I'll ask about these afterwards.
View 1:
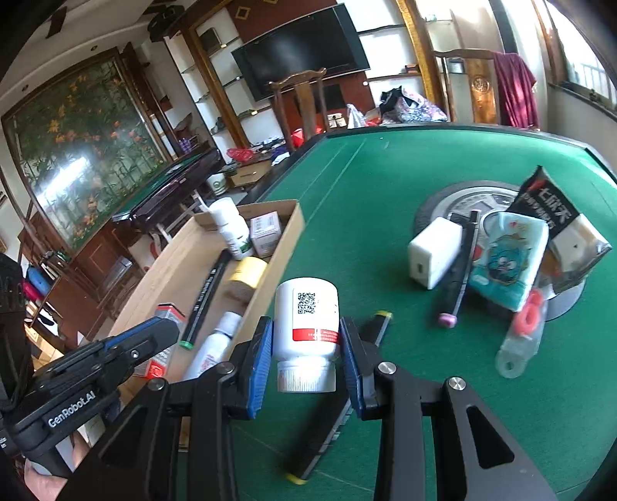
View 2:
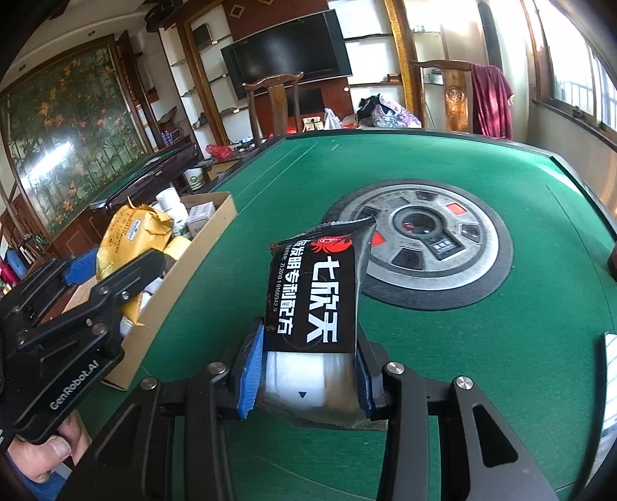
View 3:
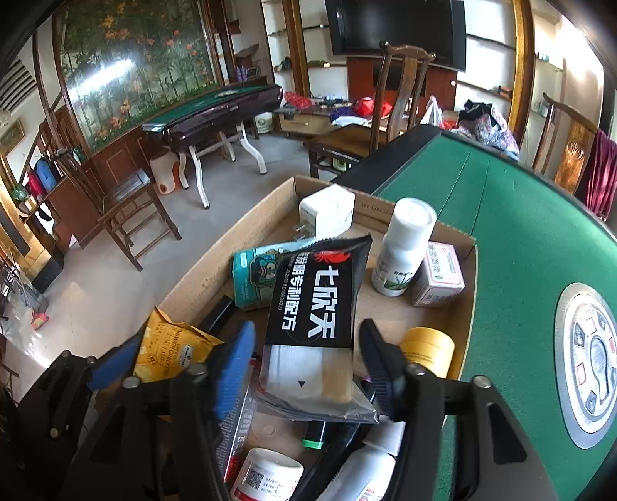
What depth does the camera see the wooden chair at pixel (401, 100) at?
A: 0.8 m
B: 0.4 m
A
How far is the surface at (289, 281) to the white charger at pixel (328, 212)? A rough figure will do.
0.1 m
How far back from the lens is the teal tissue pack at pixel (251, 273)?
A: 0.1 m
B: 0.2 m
B
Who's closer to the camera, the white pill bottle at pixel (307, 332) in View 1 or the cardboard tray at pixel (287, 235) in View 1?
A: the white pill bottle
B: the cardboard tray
A
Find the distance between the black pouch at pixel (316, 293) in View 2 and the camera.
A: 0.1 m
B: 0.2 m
A
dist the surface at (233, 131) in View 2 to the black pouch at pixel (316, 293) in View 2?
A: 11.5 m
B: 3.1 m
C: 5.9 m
B
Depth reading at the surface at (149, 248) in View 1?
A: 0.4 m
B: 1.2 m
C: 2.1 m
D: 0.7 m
C
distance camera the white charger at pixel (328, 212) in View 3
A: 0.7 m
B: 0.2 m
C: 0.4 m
B
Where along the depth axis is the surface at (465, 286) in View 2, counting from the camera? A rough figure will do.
0.2 m
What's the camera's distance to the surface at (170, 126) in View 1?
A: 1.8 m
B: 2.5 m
B
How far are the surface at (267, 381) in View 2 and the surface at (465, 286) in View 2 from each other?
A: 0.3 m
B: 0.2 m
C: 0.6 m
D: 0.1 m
B
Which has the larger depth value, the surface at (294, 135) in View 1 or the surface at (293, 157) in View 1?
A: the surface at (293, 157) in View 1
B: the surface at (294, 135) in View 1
B
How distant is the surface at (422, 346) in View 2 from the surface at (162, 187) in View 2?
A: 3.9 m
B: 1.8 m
B
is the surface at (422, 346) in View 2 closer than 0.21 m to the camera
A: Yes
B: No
A
